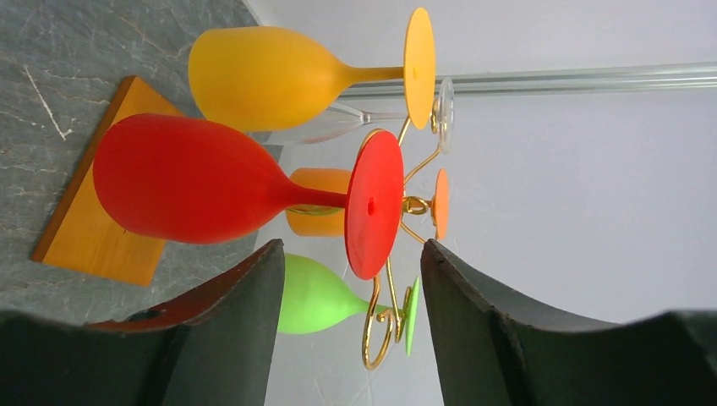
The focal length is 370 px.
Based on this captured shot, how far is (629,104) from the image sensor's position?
0.592m

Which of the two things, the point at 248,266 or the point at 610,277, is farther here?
the point at 610,277

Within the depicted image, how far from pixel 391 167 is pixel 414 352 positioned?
17.28 inches

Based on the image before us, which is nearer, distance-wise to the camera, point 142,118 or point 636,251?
point 142,118

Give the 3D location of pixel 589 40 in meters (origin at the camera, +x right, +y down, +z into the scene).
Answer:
(0.363, -0.255, 0.564)

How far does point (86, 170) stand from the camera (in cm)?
35.9

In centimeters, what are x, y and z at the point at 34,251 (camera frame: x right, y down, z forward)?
(-29.9, 4.4, 33.6)

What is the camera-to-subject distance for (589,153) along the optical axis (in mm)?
584

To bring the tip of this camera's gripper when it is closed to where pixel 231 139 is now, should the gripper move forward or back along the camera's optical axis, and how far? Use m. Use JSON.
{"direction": "forward", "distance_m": 0.061}

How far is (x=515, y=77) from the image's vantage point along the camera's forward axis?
0.649 metres

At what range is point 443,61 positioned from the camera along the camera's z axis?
662mm

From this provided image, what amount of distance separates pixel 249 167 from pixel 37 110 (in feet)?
0.901

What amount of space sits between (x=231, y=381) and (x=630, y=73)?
73.7cm

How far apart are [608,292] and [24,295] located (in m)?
0.680

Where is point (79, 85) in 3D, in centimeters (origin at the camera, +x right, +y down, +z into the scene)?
(-27.8, -11.9, 36.3)

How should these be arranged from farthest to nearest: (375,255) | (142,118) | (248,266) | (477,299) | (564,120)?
(564,120)
(142,118)
(375,255)
(248,266)
(477,299)

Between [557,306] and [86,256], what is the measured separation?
585 mm

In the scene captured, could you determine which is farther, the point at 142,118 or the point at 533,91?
the point at 533,91

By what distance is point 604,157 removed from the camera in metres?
0.575

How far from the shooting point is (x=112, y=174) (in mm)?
209

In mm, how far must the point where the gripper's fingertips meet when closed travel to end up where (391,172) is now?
60

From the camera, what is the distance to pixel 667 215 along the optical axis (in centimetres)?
52.0

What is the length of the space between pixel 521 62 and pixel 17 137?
0.687m

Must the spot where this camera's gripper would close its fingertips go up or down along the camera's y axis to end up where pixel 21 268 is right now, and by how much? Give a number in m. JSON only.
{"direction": "down", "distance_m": 0.042}

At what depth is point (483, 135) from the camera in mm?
652

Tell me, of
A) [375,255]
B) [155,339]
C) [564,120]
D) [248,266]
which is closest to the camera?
[155,339]

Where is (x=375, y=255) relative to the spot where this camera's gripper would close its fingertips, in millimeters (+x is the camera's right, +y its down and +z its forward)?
(11, 10, 41)
